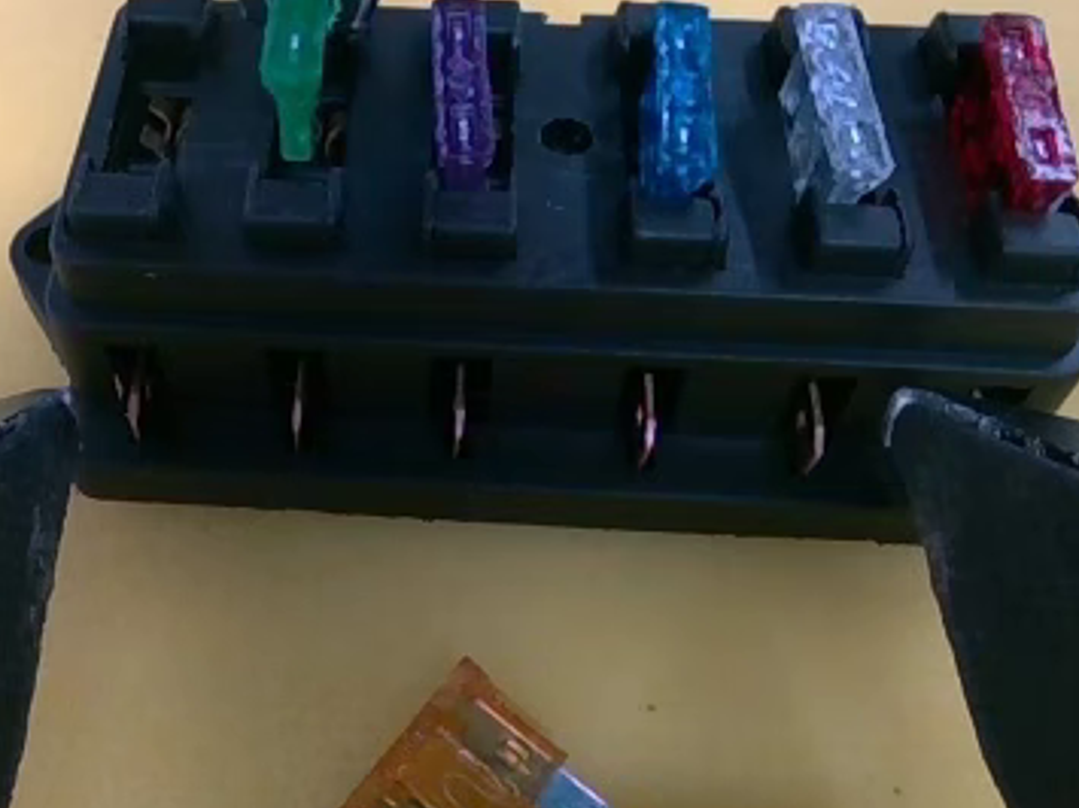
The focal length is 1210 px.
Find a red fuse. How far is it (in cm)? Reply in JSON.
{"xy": [1010, 123], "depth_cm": 10.3}
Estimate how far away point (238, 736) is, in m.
0.11
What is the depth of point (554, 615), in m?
0.12
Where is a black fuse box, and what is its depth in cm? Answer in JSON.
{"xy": [332, 335], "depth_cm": 10.8}
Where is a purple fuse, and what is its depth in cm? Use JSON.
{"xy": [463, 80], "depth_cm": 10.7}
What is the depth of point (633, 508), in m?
0.12
